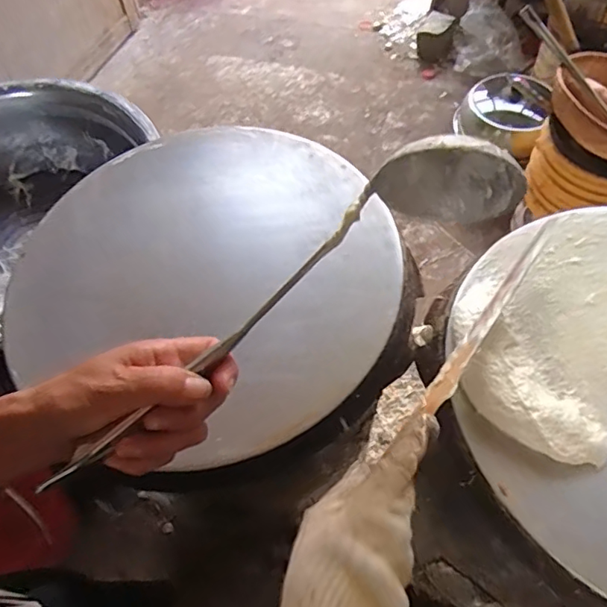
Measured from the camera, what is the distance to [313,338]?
480 millimetres

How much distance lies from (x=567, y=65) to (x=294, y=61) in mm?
1212

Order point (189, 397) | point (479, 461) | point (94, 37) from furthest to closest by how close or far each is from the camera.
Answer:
point (94, 37) > point (479, 461) > point (189, 397)

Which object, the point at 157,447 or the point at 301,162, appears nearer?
the point at 157,447

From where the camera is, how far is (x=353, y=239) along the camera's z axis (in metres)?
0.518

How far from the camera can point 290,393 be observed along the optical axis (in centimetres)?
45.9

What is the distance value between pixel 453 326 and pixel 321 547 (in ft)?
0.795

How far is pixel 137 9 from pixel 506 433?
2237 millimetres

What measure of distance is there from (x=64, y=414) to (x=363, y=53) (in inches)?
76.11

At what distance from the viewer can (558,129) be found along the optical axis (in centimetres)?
118.0

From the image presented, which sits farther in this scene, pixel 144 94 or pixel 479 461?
pixel 144 94

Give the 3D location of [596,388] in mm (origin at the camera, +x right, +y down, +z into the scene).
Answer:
(248, 72, 451)

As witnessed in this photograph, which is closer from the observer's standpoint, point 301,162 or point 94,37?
point 301,162

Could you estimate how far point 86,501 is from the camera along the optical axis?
117.7cm

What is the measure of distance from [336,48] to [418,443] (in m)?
2.013

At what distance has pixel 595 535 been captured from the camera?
1.288 ft

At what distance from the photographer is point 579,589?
1.262 ft

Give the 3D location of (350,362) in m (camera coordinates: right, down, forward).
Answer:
(0.042, 0.051, 0.467)

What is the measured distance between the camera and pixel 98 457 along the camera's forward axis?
0.999 feet

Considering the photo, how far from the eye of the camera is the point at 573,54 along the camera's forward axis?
47.12 inches

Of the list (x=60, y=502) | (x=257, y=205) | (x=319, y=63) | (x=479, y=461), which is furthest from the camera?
(x=319, y=63)

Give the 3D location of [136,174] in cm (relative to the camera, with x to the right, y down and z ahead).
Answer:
(-18.9, -14.6, 60.3)

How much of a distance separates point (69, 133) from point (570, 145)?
3.443 ft
